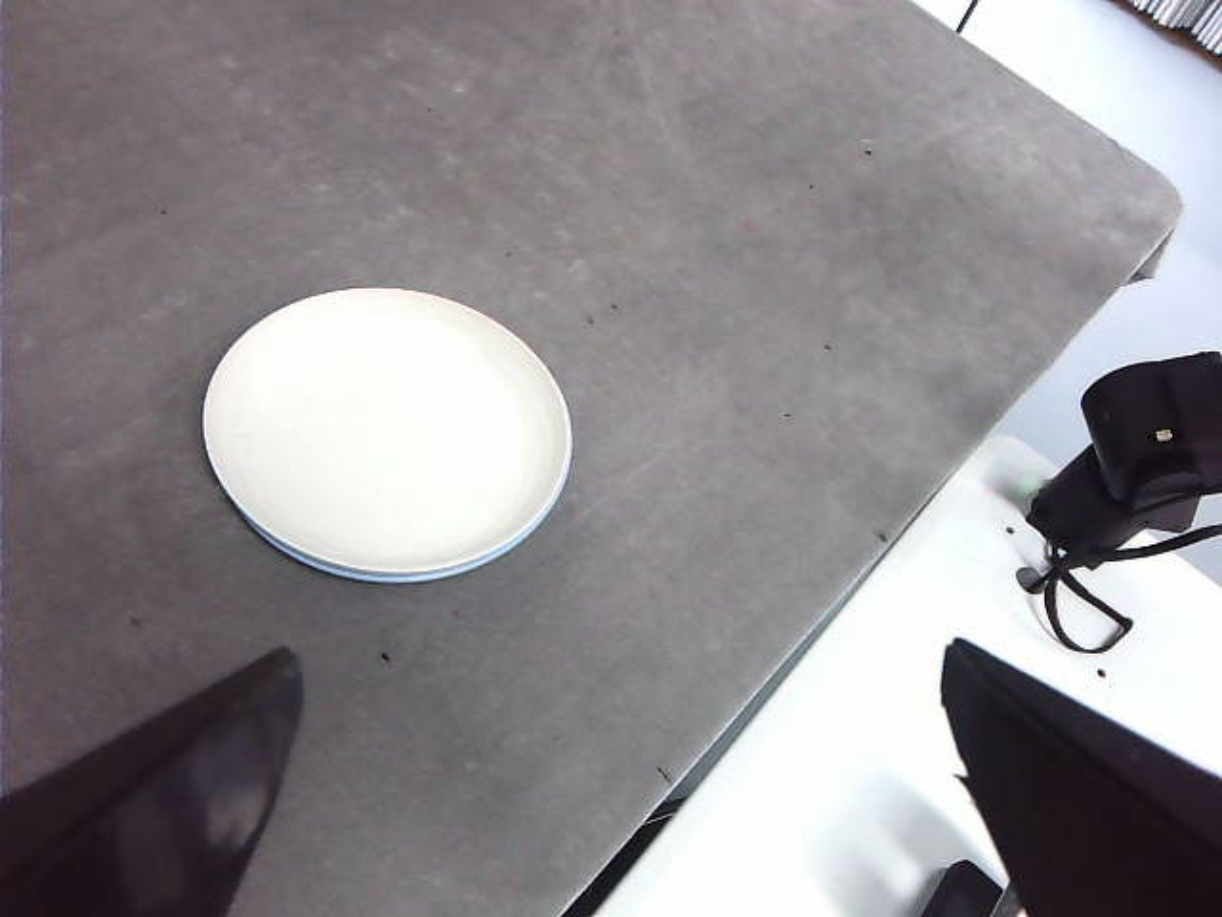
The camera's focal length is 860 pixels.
**Grasp planning: width of the white plate? Tell me briefly.**
I'd estimate 208mm.

**What is the distance between the camera and the white plate? Tell me briefly.**
Roughly 524mm.

